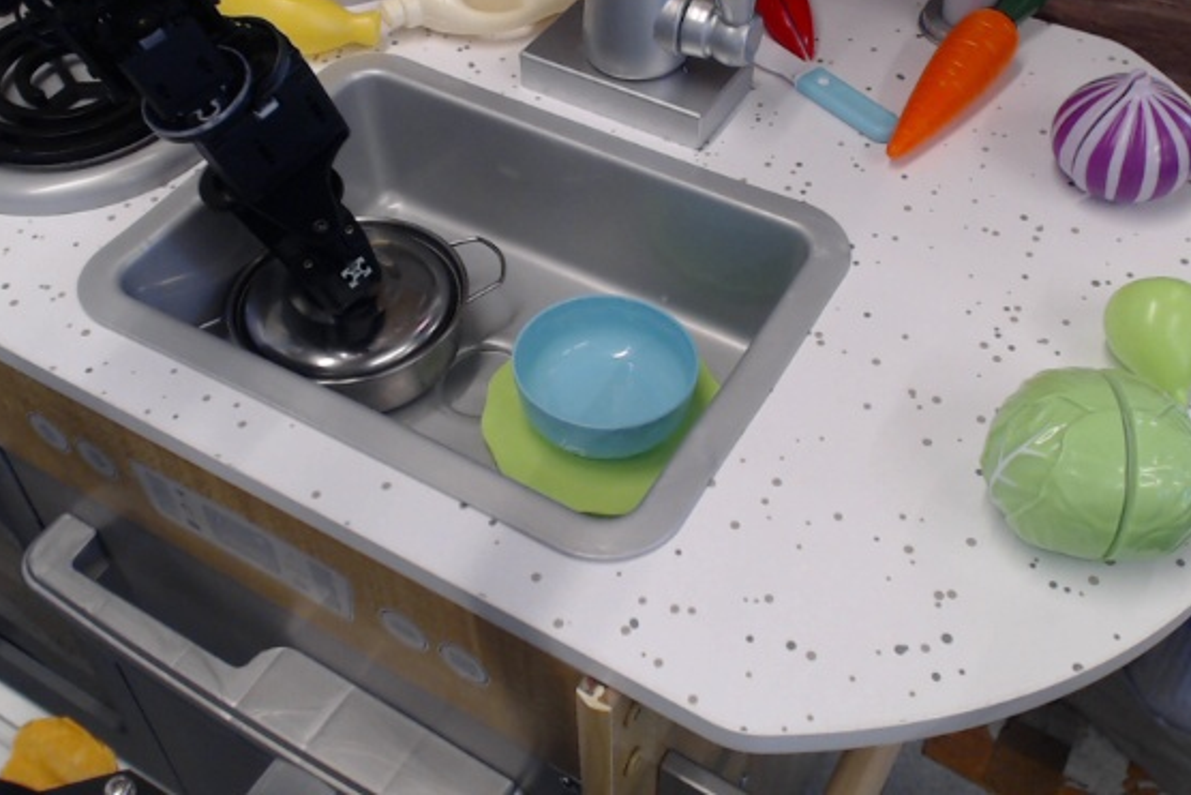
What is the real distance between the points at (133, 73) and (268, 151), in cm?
5.8
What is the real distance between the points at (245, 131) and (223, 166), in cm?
1.4
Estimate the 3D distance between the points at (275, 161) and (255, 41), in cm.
4.2
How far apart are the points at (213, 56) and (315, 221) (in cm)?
6.6
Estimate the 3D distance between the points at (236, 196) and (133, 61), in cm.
7.4
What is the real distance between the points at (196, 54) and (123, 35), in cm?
2.2
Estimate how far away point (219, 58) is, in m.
0.430
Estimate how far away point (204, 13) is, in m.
0.430
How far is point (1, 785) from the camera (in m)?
0.257
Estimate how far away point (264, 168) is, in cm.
46.4
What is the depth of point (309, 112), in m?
0.465
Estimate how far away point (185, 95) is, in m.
0.431
